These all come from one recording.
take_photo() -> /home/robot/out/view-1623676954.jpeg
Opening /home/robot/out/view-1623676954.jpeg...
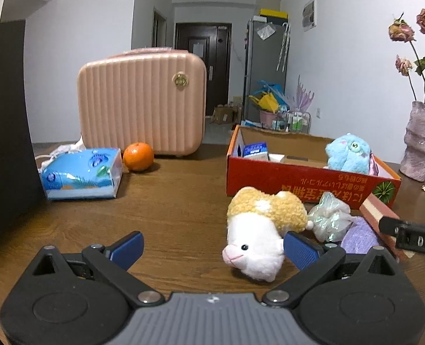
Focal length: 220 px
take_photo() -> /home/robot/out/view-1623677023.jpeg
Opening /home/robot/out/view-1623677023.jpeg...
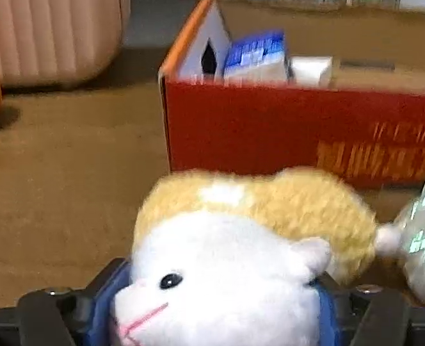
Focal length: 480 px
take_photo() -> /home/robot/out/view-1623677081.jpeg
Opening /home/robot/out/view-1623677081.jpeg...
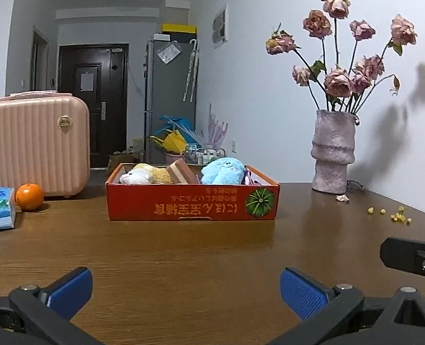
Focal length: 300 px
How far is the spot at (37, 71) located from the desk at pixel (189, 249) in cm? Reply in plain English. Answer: 417.8 cm
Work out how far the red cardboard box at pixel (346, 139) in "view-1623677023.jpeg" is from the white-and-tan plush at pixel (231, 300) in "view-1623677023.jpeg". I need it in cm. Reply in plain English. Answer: Straight line: 17.3 cm.
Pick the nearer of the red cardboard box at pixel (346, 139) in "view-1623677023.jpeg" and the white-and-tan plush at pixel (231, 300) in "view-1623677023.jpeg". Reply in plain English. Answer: The white-and-tan plush is nearer the lens.
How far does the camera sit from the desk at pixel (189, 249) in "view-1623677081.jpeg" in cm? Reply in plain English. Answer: Estimated at 43.1 cm.
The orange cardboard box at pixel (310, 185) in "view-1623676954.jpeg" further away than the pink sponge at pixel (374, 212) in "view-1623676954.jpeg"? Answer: Yep
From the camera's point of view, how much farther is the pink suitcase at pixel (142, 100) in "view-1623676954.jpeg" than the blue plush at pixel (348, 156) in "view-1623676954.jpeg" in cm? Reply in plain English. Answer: Just about 9.9 cm.
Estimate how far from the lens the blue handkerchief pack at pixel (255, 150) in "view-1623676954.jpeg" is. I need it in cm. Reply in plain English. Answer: It's roughly 47.4 cm from the lens.
